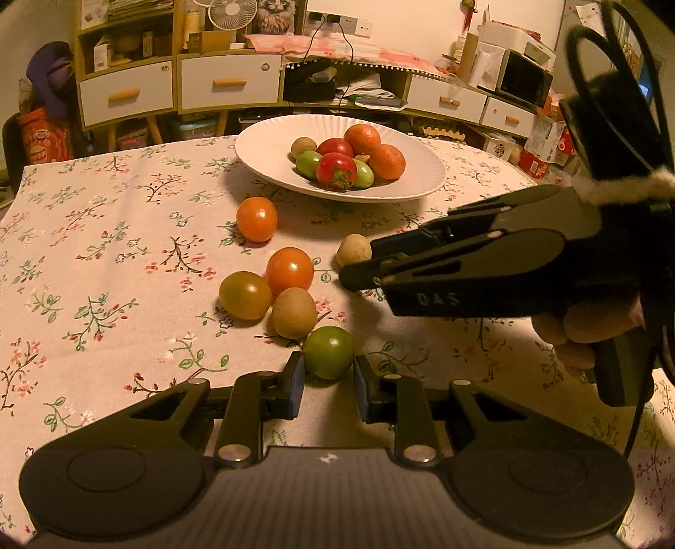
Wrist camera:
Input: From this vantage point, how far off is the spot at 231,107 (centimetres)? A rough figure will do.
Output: 98 centimeters
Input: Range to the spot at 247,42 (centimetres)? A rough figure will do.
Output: 88 centimeters
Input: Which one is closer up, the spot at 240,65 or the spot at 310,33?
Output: the spot at 240,65
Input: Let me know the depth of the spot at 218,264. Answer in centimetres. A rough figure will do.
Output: 21 centimeters
